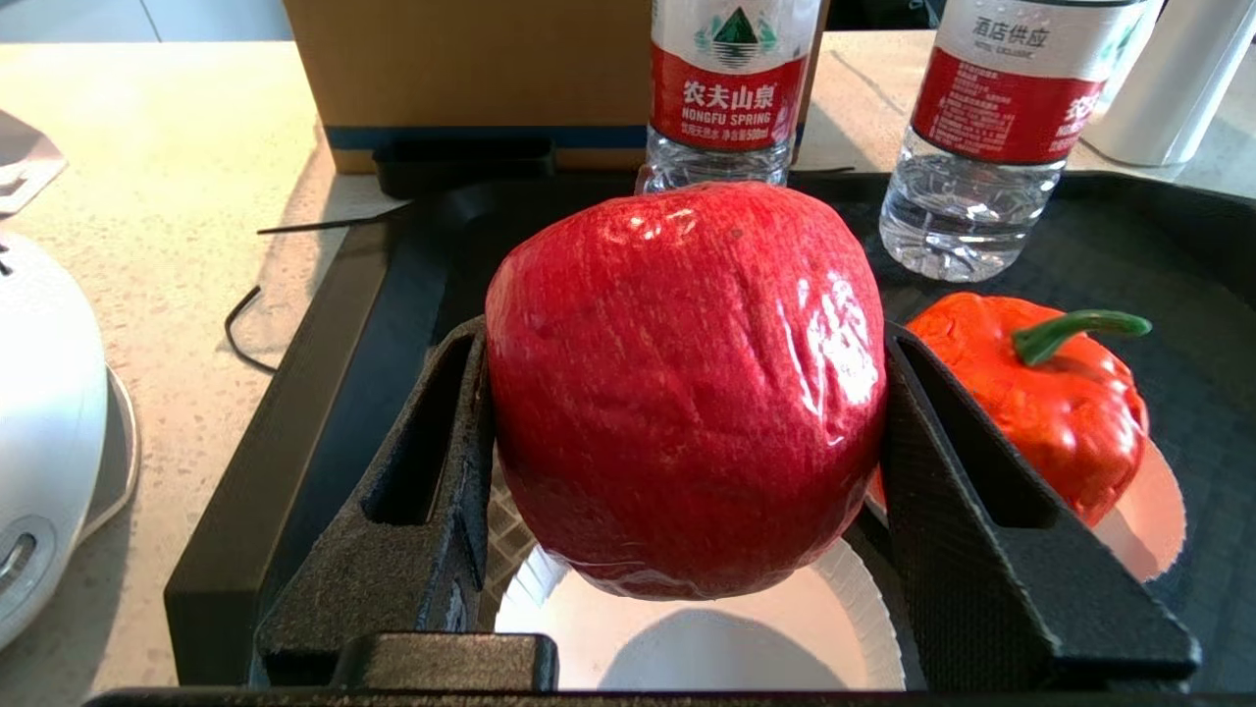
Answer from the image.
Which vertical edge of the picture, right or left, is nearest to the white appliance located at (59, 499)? Left.
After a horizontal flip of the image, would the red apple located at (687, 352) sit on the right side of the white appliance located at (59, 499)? No.
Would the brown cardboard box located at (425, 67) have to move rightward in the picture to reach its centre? Yes.
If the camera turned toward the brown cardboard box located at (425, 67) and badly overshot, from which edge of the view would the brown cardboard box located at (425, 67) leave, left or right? Right.
